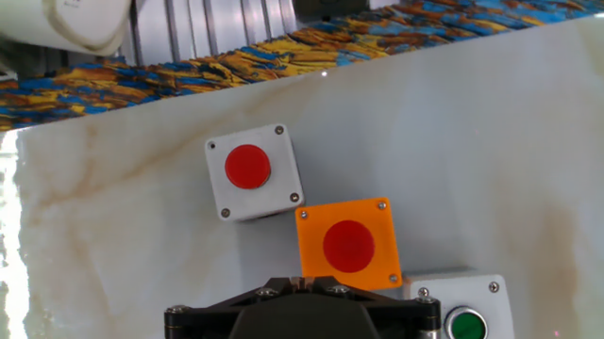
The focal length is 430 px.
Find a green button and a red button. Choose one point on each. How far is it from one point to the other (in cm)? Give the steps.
Green button: pixel (464, 321), depth ≈ 31.5 cm
Red button: pixel (248, 164), depth ≈ 32.8 cm
Offset across the image ≈ 19.8 cm
Depth offset = 32.8 − 31.5 = 1.3 cm
Distance = √(offset across the image² + depth offset²) = √(19.8² + 1.3²) = 19.8 cm
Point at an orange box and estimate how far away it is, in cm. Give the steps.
Position in the image: (346, 238)
Edges: (300, 253), (395, 241)
Apparent span = √((395 − 300)² + (253 − 241)²) = 96 px
Real span ≈ 7.8 cm
Depth = focal length × real span / apparent span = 430 × 7.8 / 96 = 34.9 cm
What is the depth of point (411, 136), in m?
0.419
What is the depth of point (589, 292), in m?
0.390
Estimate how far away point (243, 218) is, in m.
0.354
